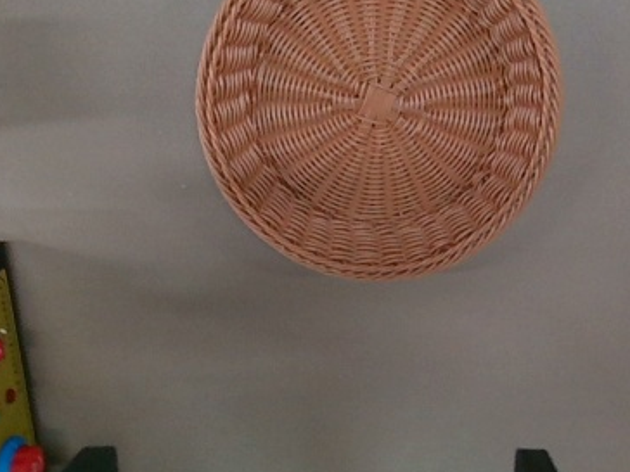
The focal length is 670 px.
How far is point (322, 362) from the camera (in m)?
0.67
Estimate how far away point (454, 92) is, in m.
0.58
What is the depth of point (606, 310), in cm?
66.6
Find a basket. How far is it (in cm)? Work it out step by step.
Pixel: (379, 70)
Edge pixels: (198, 95), (559, 95)
Size in the image = 559 - 198 = 361 px
Real size ≈ 28.9 cm
Distance = focal length × real size / size in the image = 670 × 28.9 / 361 = 53.6 cm
